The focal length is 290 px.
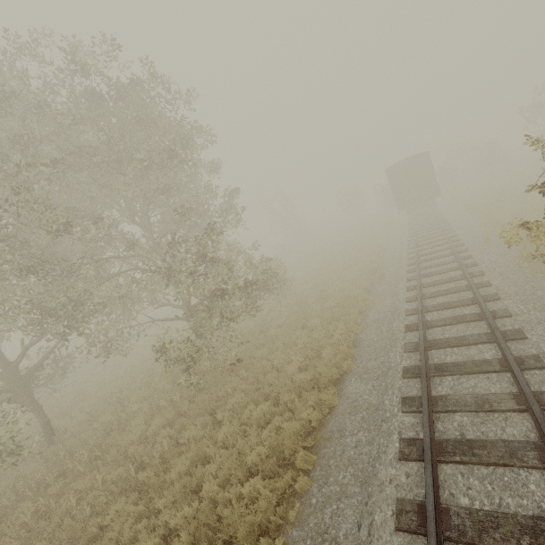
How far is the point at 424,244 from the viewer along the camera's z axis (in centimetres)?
1570

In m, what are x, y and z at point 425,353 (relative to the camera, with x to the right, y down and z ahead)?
(3.65, 1.94, 6.81)

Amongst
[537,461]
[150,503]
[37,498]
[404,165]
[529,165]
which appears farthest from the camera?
[529,165]

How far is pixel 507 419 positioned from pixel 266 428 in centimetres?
537

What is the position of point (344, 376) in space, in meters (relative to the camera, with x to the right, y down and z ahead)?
(2.01, 2.87, 7.94)

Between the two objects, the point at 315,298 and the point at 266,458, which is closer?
the point at 266,458

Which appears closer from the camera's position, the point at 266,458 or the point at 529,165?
the point at 266,458

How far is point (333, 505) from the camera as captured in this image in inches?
180

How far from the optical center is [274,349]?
1155cm

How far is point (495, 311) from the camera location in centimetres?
731

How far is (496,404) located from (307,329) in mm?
7765

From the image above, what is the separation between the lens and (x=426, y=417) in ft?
16.2

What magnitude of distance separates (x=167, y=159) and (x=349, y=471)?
381 inches

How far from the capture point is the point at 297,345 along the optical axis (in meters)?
11.5

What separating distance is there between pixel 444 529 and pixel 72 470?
10.5 meters

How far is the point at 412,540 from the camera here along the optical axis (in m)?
3.61

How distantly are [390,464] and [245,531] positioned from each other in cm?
279

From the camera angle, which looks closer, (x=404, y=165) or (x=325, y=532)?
(x=325, y=532)

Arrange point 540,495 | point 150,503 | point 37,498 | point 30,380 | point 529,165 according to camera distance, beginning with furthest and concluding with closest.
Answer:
point 529,165, point 30,380, point 37,498, point 150,503, point 540,495

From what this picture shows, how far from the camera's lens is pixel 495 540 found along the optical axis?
3260 millimetres

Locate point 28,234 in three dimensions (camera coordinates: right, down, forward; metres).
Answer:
(-9.26, -1.46, 10.91)
